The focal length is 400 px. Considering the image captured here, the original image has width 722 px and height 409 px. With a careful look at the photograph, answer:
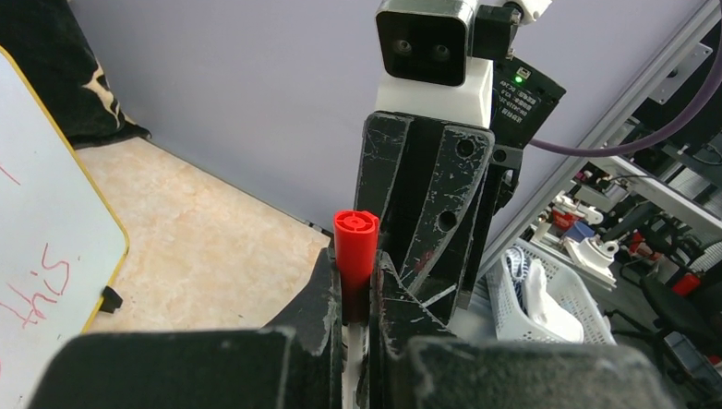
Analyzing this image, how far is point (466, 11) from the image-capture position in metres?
0.165

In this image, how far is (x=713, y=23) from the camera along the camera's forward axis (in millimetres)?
627

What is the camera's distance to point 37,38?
537 millimetres

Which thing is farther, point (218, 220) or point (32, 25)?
point (218, 220)

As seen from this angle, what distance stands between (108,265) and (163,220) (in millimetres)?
166

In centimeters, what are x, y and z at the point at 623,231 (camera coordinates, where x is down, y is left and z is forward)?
(9.0, -88.1, 133.2)

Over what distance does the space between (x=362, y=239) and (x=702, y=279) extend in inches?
201.12

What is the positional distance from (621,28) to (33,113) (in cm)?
82.6

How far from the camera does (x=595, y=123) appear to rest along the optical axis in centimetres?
72.2

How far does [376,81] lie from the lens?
2.433 feet

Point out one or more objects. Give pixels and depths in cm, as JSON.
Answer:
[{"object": "red cap", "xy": [355, 240], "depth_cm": 11.1}]

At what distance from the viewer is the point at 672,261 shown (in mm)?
4254

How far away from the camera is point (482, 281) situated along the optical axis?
0.953m

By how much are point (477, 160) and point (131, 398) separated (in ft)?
0.535

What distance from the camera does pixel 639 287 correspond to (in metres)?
3.772

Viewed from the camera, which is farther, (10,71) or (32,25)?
(32,25)

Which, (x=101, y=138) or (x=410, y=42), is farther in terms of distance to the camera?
(x=101, y=138)

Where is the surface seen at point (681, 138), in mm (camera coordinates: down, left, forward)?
(-136, -657, 813)
